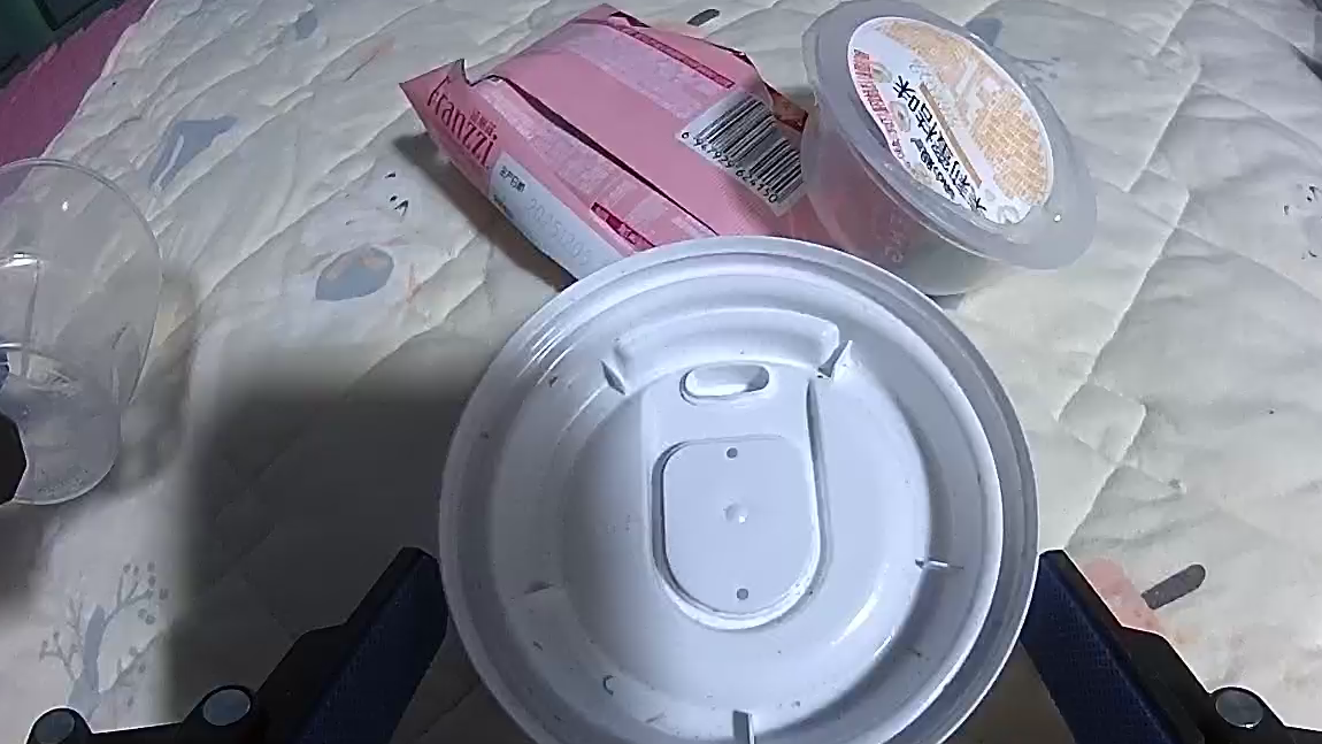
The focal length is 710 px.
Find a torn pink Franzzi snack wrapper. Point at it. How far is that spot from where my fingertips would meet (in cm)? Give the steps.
Where the fingertips would meet: pixel (738, 551), depth ≈ 12.9 cm
Torn pink Franzzi snack wrapper: pixel (613, 144), depth ≈ 15.4 cm
Forward = object depth - fingertip depth = 15.4 - 12.9 = 2.5 cm
Right of the fingertips ≈ -2.8 cm
Down from the fingertips ≈ -8.4 cm
Total distance = √(forward² + right² + down²) = √(2.5² + (-2.8)² + (-8.4)²) = 9.2 cm
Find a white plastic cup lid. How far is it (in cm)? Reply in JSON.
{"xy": [739, 523], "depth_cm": 11.6}
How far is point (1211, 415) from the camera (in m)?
0.13
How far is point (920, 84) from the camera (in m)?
0.13
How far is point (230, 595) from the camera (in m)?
0.12
